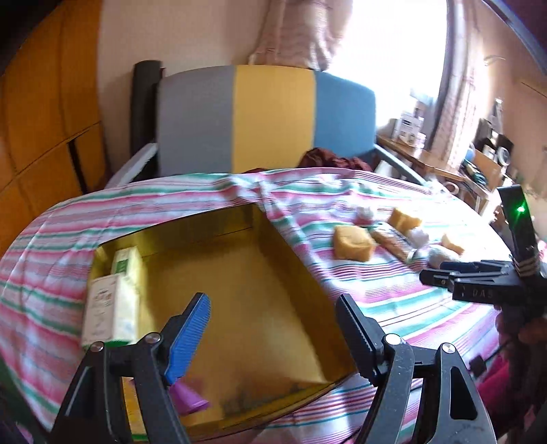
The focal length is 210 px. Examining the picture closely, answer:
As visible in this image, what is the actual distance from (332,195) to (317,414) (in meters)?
0.432

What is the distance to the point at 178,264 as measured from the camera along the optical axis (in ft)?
0.966

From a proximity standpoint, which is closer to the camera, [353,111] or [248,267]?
[248,267]

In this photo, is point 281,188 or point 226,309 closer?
point 226,309

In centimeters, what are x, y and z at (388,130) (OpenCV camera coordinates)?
(85.4, -79.7, 121.7)

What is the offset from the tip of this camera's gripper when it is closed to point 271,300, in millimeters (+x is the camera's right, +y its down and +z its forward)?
(0, 44, 134)

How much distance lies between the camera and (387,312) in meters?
0.249

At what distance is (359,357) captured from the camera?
7.6 cm

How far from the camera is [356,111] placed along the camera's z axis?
0.876 metres

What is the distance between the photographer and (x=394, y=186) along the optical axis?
559 millimetres

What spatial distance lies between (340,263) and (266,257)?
115 mm

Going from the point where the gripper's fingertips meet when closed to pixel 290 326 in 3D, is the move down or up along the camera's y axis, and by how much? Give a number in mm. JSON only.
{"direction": "down", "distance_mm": 70}

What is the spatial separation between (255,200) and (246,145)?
61.2 cm

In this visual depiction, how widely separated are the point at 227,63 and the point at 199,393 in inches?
52.28

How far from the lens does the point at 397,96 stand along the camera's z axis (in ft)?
3.452

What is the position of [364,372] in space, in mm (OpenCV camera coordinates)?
(39, 56, 69)

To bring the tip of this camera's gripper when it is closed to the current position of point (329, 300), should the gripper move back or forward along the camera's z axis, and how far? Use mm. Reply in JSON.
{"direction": "forward", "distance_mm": 79}

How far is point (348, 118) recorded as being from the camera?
0.888 metres

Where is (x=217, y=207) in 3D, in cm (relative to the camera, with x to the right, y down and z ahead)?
(-10.8, -6.4, 40.7)

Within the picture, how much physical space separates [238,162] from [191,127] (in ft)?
0.943

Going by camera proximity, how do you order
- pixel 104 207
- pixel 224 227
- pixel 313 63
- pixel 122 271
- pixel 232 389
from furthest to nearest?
1. pixel 313 63
2. pixel 104 207
3. pixel 224 227
4. pixel 122 271
5. pixel 232 389

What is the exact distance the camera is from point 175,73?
70.7cm

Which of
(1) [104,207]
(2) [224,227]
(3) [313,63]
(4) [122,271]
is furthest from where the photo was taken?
(3) [313,63]

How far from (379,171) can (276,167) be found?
0.925 metres

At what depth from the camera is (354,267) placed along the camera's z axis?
30.6 cm

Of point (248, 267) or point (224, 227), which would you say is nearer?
point (248, 267)

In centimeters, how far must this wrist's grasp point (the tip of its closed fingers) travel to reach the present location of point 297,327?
13.1
